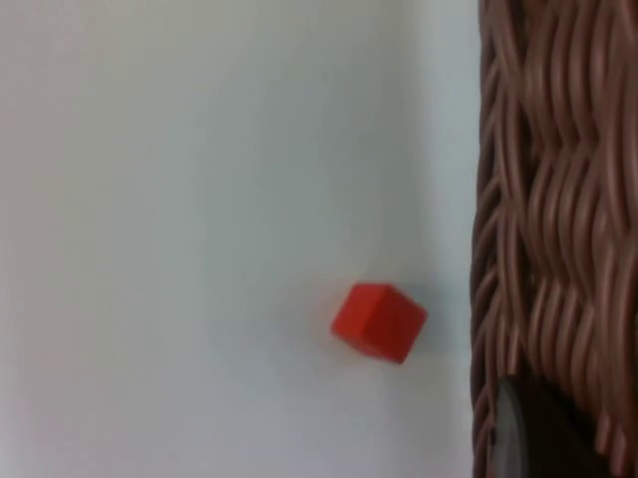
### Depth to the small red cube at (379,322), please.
304 millimeters

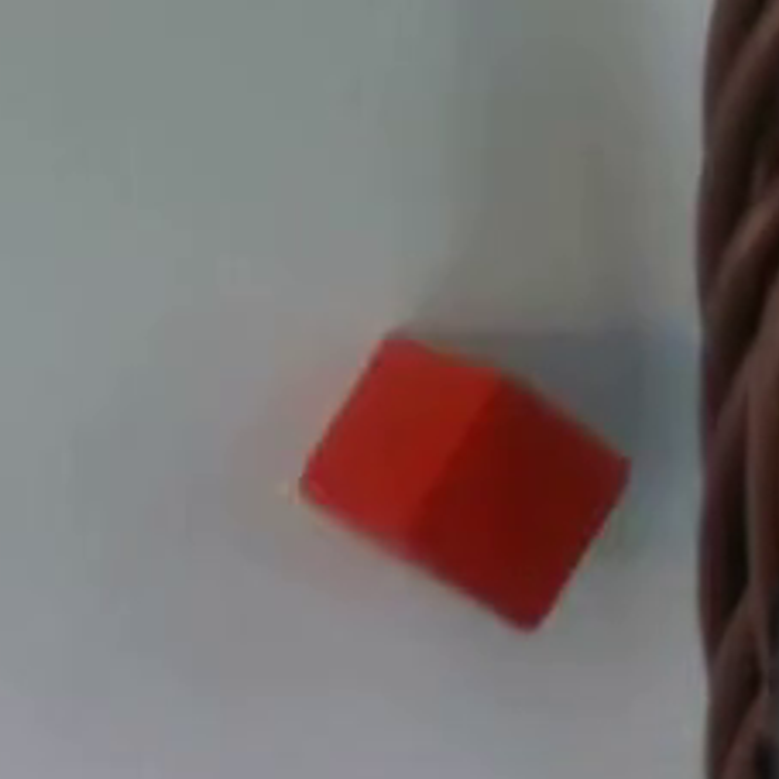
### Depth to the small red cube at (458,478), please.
303 millimeters

